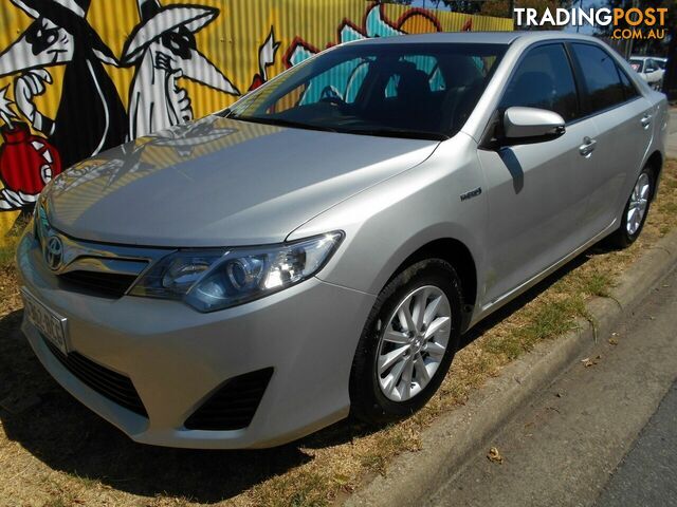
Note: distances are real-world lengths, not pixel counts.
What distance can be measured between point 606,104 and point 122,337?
3385mm

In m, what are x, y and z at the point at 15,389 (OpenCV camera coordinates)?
(-1.46, 0.62, 2.61)

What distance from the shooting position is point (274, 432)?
1.90m

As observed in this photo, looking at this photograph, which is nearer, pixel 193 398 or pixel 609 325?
pixel 193 398

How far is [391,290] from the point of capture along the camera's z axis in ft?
6.91

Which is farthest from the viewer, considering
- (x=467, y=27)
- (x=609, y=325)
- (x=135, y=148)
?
(x=467, y=27)

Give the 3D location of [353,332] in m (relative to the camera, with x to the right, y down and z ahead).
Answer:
(0.05, 0.27, 1.98)

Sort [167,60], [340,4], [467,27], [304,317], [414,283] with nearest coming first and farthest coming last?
1. [304,317]
2. [414,283]
3. [167,60]
4. [340,4]
5. [467,27]

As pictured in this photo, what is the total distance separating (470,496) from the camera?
7.14ft

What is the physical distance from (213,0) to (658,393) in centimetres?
556

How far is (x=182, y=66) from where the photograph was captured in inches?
239

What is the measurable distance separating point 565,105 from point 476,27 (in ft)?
29.1

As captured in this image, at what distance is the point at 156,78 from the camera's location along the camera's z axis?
5.88 meters

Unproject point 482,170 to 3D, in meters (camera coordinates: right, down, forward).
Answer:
(0.63, -0.36, 2.52)

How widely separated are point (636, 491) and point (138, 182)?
229 cm

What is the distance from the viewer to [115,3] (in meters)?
5.39

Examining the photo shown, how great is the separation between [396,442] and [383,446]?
53 mm

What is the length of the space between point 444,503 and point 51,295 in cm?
163

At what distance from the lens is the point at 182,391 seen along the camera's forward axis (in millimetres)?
1821

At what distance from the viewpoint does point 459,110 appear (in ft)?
8.70

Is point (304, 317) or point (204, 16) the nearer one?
point (304, 317)

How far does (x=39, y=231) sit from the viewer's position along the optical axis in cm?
241

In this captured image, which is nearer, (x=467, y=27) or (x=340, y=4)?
(x=340, y=4)
